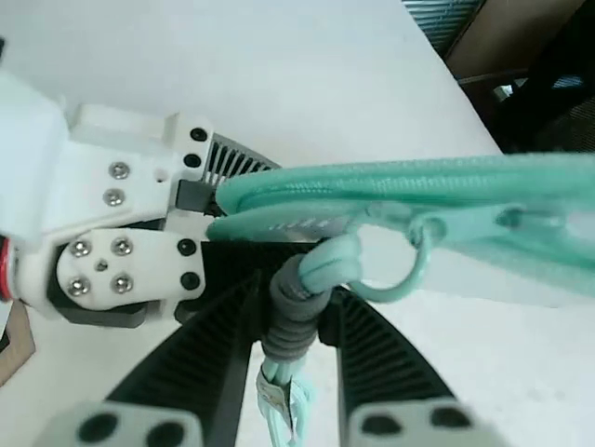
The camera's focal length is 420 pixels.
The distance from the camera to point (361, 98) comes out to 47.4 cm.
In this image, the depth of point (390, 45) is roughly 52.7 cm.
The camera is separated from point (224, 111) by 40.2 cm.
Seen from the camera, point (111, 281) lies at a depth of 14.1 cm.
